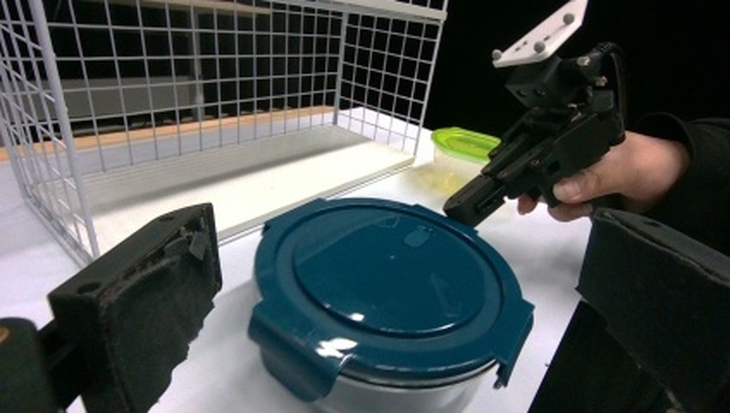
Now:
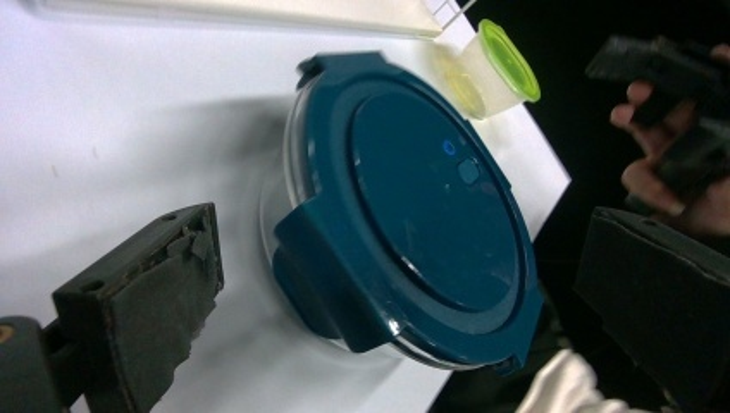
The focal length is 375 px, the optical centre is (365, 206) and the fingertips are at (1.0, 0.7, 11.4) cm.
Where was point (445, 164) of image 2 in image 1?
[388, 241]
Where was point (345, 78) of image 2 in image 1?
[289, 225]
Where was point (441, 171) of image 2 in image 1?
[385, 246]
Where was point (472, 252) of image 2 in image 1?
[428, 291]
